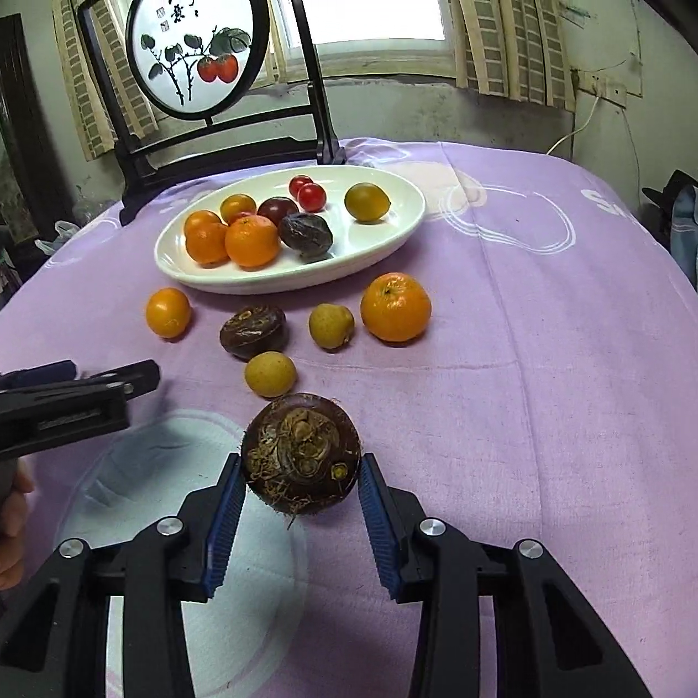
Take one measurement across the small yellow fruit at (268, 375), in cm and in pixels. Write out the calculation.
Real size ≈ 2.7 cm
Edge pixels: (249, 388), (292, 361)
Size in pixels = √((292 - 249)² + (388 - 361)²) = 51 px
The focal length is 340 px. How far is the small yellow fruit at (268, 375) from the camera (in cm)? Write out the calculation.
Depth = focal length · real size / size in pixels = 340 · 2.7 / 51 = 18.0 cm
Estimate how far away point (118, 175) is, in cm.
111.5
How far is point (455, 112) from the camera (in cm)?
70.1
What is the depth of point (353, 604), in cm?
11.6
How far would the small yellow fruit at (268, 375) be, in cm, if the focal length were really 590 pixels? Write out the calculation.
Depth = focal length · real size / size in pixels = 590 · 2.7 / 51 = 31.2 cm
